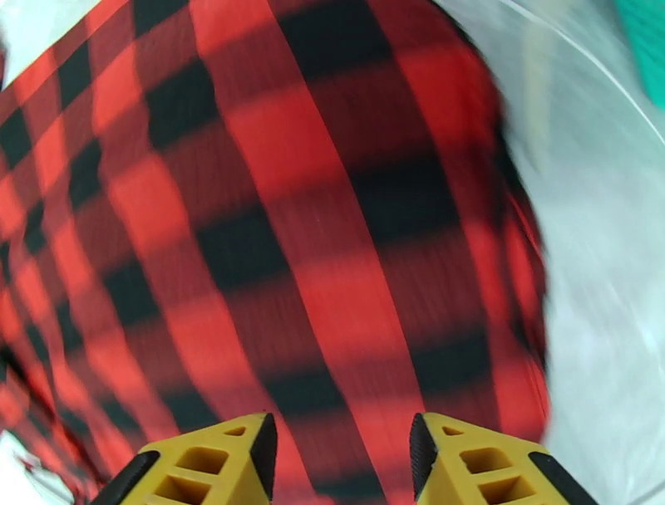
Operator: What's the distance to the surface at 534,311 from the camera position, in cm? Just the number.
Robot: 15.0
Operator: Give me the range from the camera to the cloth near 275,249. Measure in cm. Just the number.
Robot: 15.5
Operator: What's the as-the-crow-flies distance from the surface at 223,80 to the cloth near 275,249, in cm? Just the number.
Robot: 8.4
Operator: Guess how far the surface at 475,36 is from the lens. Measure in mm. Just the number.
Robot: 126
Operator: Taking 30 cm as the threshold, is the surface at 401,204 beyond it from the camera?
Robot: No.
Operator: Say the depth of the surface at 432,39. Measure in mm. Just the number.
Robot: 127
